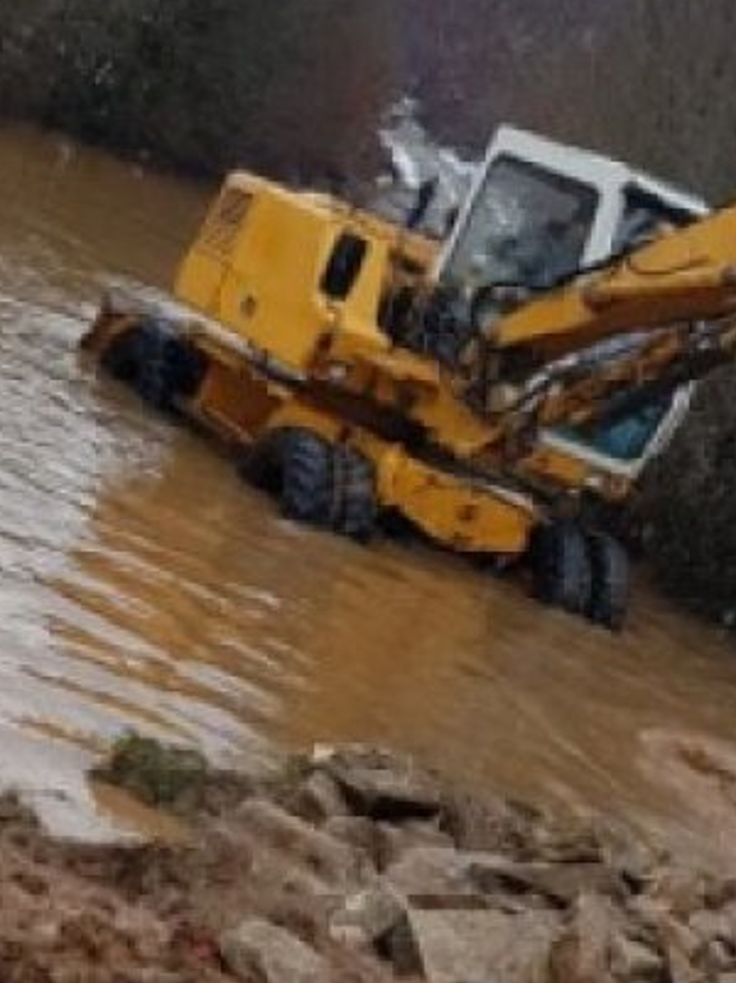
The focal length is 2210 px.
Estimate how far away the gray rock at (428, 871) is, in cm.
776.2
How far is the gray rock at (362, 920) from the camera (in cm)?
691.0
